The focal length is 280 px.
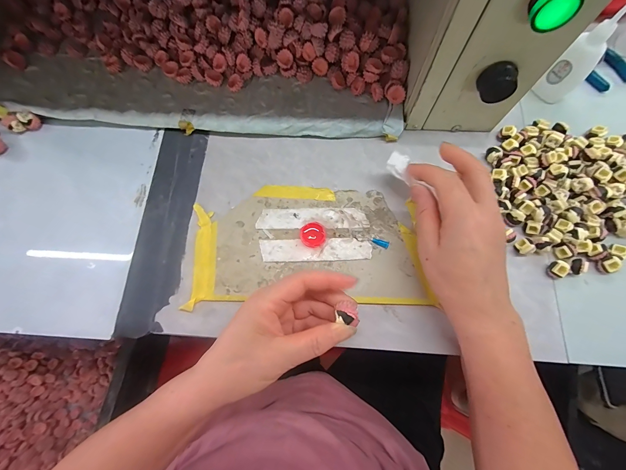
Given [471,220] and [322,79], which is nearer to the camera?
[471,220]

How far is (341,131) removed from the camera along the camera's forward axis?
1.069ft

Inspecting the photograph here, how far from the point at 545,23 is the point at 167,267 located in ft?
1.256

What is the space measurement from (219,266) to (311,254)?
0.098 metres

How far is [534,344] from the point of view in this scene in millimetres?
260

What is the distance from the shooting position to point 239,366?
204 millimetres

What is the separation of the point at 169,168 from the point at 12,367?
22.53 inches

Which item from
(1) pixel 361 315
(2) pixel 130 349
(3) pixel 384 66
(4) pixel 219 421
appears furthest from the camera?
(2) pixel 130 349

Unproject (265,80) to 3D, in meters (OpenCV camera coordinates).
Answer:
(-0.060, -0.196, 0.350)

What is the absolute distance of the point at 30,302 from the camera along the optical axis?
0.287m

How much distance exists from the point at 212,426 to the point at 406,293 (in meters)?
0.296

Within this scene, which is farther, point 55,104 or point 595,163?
point 55,104

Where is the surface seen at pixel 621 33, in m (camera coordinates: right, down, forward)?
(0.393, -0.257, 0.351)

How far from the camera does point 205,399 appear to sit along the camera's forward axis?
20.3 cm

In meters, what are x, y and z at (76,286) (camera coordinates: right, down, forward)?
(-0.252, 0.055, 0.293)

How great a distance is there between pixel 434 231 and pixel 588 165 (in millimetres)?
214

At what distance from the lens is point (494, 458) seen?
22.4cm

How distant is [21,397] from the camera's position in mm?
527

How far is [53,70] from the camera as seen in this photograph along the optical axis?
1.194 ft

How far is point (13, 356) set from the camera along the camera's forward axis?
54.3 cm

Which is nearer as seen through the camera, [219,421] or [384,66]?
[384,66]

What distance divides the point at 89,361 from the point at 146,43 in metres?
0.579

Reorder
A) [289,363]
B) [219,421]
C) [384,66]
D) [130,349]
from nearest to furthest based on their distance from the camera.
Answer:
[289,363]
[384,66]
[219,421]
[130,349]
